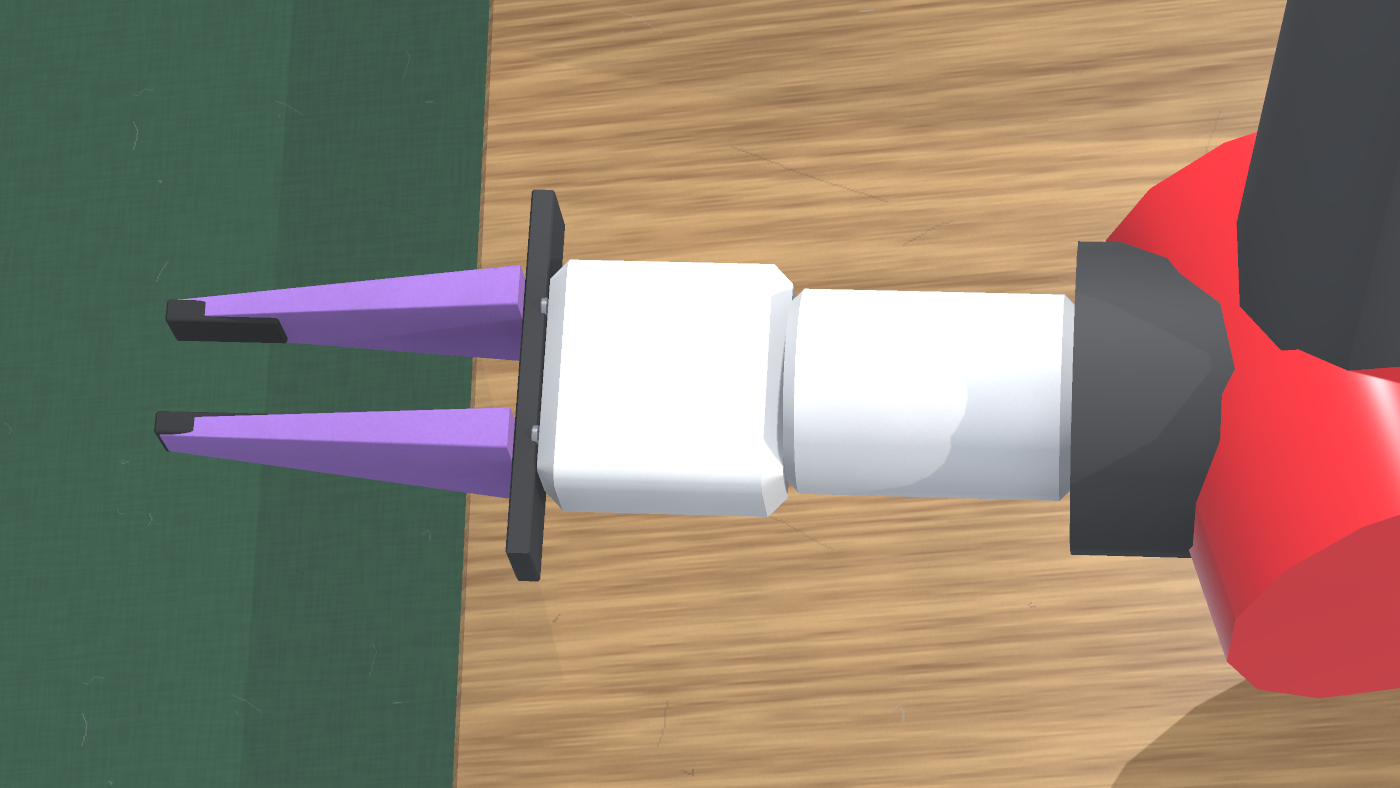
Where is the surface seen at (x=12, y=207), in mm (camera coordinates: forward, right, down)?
(2355, -357, -97)

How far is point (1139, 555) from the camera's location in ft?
3.710

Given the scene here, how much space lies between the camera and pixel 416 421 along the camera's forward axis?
1.127 meters

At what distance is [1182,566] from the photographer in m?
1.289

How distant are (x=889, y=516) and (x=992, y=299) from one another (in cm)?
20.2

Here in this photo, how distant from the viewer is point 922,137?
53.97 inches

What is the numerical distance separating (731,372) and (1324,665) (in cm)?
16.3

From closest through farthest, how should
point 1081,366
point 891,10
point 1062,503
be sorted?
point 1081,366, point 1062,503, point 891,10

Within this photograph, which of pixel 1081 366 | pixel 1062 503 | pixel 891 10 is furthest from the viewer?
pixel 891 10

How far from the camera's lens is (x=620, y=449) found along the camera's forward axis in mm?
1124

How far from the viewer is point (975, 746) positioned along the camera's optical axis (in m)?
1.280

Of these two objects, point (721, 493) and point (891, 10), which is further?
point (891, 10)

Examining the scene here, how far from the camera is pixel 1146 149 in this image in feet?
4.432

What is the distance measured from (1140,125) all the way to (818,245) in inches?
4.04

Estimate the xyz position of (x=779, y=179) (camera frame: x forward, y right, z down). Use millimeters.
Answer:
(1376, 24, -65)

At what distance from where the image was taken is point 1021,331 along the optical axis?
43.89 inches

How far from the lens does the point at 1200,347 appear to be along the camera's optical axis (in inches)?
43.10

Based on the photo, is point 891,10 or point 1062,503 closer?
point 1062,503

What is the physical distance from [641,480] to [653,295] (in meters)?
0.048

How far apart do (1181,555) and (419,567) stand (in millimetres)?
1109

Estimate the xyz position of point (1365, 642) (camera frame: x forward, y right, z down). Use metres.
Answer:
(1.115, 0.163, 0.061)

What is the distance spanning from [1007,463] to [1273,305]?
7.9 centimetres
